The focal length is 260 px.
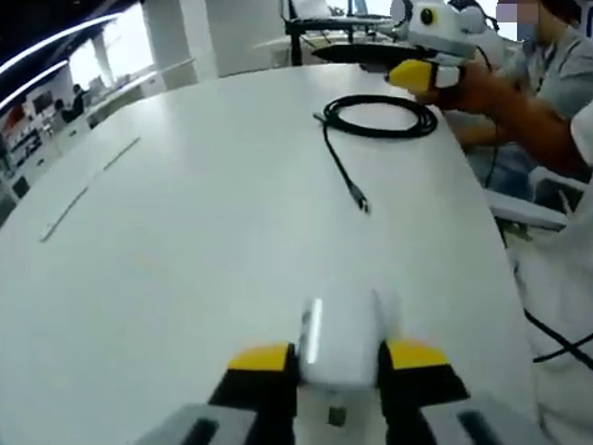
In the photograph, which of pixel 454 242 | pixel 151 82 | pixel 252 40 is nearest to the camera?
pixel 454 242

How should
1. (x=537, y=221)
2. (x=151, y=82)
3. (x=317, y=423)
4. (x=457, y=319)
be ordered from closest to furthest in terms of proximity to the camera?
(x=317, y=423) < (x=457, y=319) < (x=537, y=221) < (x=151, y=82)

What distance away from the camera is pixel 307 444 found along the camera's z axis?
9.6cm

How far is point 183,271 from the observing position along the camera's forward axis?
19.4 cm

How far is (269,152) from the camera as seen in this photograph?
12.02 inches

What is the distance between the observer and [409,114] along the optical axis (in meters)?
0.343

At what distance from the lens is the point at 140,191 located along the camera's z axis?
11.90 inches

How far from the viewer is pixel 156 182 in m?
0.308

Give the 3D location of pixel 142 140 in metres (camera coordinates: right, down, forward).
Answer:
(-0.327, -0.167, 0.462)

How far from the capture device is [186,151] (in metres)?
0.359

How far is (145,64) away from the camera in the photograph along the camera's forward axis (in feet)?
12.924

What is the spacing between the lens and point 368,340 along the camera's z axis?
9.9 centimetres

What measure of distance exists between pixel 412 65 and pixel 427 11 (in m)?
0.114

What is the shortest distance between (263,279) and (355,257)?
0.065m

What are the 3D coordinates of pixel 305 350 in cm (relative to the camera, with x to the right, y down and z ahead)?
(0.3, 5.4, 10.2)

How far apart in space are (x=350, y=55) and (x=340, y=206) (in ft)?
0.623

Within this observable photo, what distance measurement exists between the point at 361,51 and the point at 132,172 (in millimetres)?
369

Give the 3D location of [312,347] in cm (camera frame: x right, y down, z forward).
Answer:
(0.5, 5.2, 10.2)

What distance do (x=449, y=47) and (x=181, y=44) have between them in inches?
184.23

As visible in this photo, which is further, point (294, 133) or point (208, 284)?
point (294, 133)

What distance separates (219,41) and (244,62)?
723 millimetres

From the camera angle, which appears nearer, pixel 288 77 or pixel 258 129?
pixel 258 129

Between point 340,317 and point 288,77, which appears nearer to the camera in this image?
point 340,317
